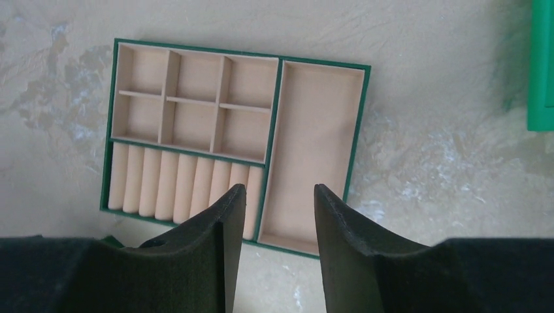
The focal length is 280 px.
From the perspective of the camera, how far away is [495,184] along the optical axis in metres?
0.222

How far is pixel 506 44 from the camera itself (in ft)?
0.698

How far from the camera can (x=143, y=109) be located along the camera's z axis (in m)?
0.265

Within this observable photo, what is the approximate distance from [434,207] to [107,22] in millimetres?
339

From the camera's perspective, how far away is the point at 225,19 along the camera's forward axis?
0.247 metres

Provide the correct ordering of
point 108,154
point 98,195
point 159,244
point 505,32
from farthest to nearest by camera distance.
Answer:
point 98,195 > point 108,154 > point 505,32 > point 159,244

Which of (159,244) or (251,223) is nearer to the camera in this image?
(159,244)

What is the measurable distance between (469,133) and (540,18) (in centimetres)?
8.3

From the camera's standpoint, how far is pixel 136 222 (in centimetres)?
27.8

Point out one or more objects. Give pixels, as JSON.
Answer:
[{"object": "green-rimmed tan slotted ring tray", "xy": [281, 130]}]

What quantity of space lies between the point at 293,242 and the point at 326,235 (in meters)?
0.147

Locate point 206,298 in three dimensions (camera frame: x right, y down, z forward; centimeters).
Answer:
(-1.9, 3.5, 7.2)

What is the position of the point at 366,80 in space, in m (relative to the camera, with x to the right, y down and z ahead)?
(0.062, -0.060, 0.211)

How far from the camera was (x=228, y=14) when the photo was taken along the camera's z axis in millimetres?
246

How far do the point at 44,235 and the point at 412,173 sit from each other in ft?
1.224

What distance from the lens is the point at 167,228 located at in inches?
10.74

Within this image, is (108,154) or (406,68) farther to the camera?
(108,154)

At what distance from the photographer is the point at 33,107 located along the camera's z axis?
0.288 metres
